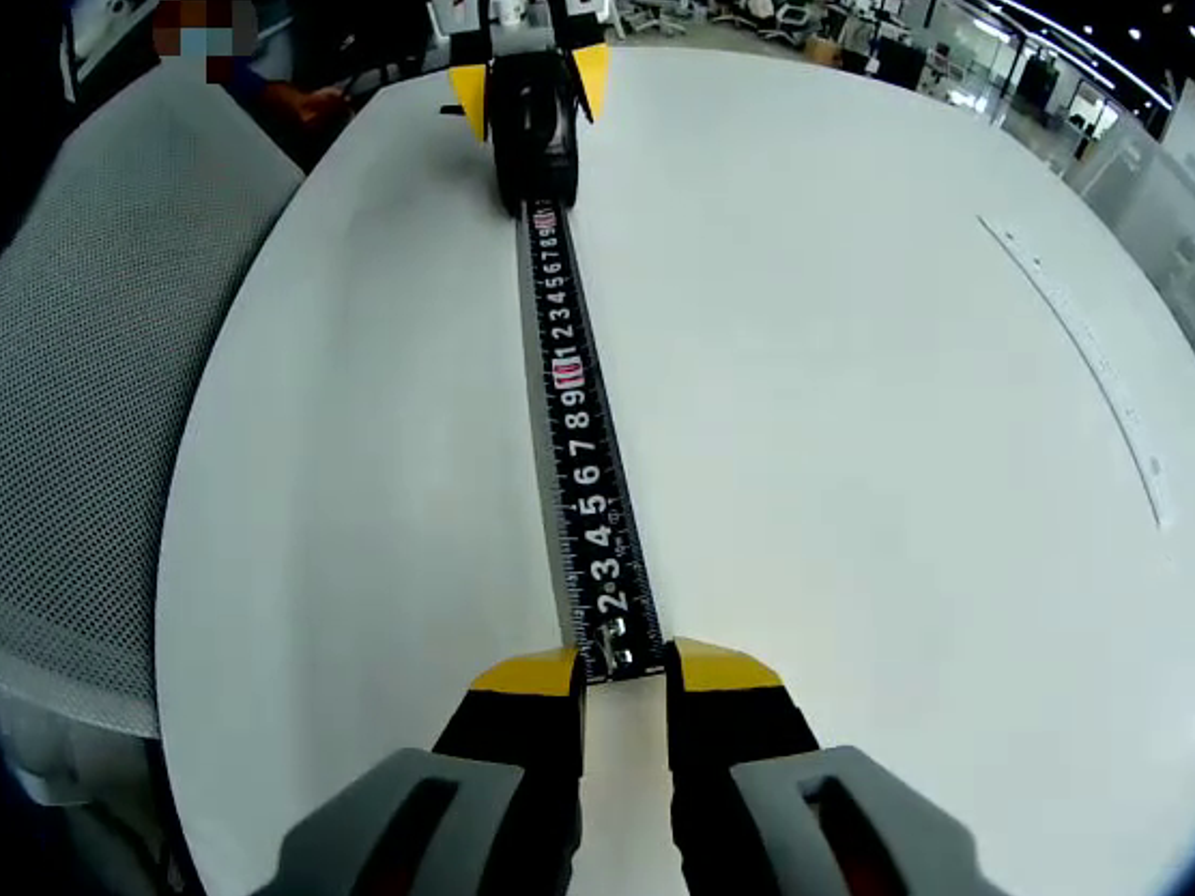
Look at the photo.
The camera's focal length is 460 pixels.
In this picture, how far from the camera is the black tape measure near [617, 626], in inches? That's 4.6 in.
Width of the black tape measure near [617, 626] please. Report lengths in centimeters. 2.5 cm or so.
